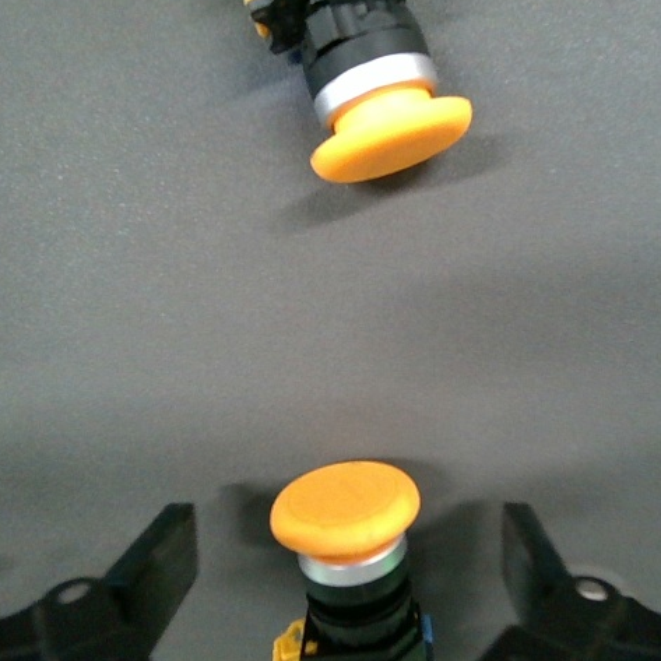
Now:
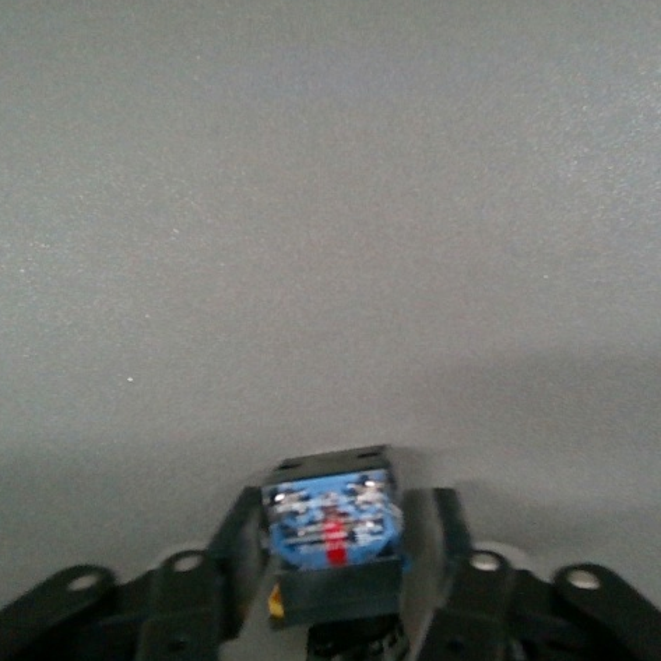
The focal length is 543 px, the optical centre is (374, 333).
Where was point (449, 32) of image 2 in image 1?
out of view
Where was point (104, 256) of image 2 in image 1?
out of view
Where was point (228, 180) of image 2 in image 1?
out of view
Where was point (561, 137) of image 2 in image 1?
out of view
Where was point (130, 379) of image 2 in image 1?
out of view
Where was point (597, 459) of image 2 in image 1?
out of view
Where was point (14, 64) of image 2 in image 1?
out of view
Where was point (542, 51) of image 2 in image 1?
out of view
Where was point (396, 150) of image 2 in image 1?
out of view
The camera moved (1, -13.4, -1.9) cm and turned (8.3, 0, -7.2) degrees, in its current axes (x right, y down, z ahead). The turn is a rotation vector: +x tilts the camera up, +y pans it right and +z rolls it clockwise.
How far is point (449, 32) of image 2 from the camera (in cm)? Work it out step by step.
In image 1: out of view, so can't triangulate
Depth by eye ≈ 16.4 cm
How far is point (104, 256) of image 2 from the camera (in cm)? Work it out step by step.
In image 1: out of view, so can't triangulate
Depth by eye ≈ 16.7 cm
